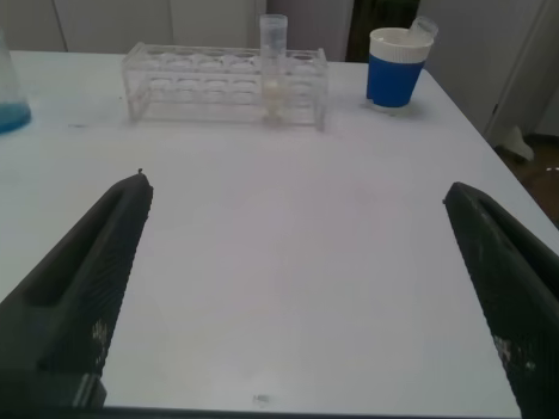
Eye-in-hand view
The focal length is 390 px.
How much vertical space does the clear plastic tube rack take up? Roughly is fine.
Around 7 centimetres.
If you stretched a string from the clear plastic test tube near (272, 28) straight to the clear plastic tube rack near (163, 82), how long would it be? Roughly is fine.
Around 15 centimetres.
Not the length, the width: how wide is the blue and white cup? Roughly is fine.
Around 7 centimetres.
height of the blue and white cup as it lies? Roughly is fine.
Around 9 centimetres.
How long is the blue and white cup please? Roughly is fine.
Around 10 centimetres.
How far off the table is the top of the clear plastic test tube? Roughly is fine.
Around 11 centimetres.
